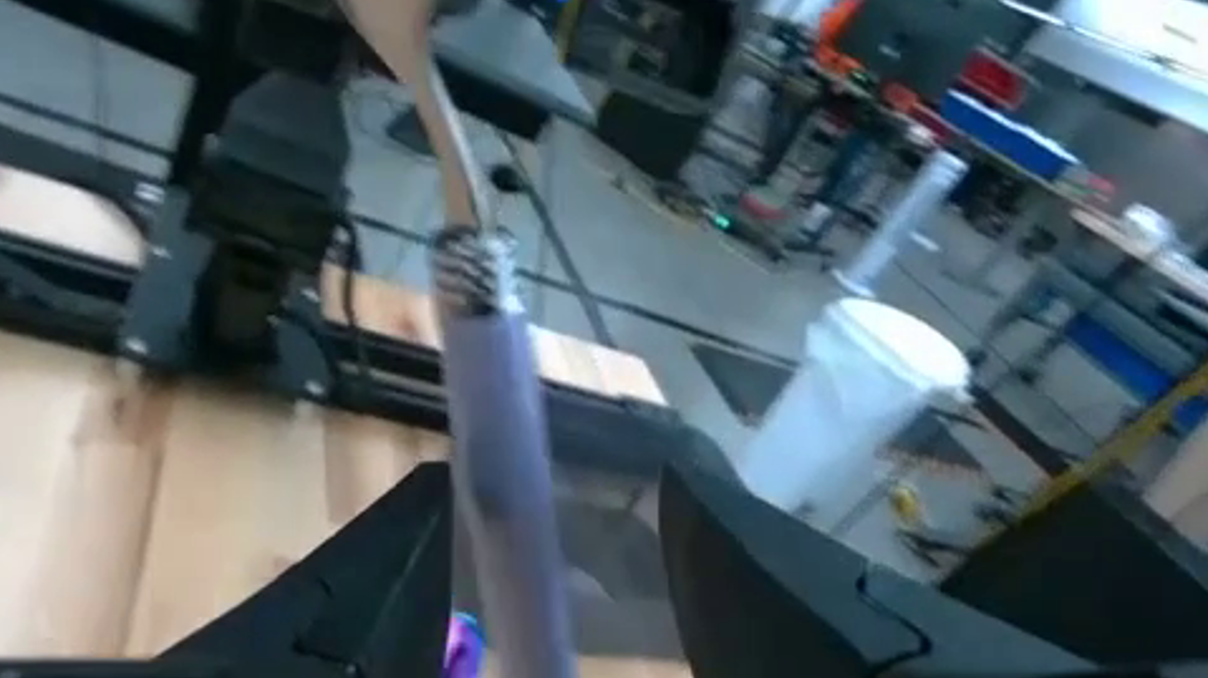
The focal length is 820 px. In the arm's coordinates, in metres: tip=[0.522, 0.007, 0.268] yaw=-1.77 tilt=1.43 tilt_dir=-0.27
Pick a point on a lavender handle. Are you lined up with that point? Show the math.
Lavender handle: pixel (493, 384)
Where the gripper would land, going straight down: (530, 550)
Offset right in the picture: about -0.013 m
Offset up in the picture: about 0.011 m
Picture right, in the arm's axes = (cos(yaw), sin(yaw)) = (cos(-1.77), sin(-1.77)) = (-0.198, -0.980)
Picture up, in the arm's axes = (-sin(yaw), cos(yaw)) = (0.980, -0.198)
Move = offset right * picture right + offset up * picture up = -0.013 * (-0.198, -0.980) + 0.011 * (0.980, -0.198) = (0.013, 0.011) m
New position = tip + move = (0.522, 0.007) + (0.013, 0.011) = (0.535, 0.018) m
Length of the move = sqrt(0.013^2 + 0.011^2) = 0.017 m
Lined up (within 0.02 m)? 0.017 < 0.02, so yes
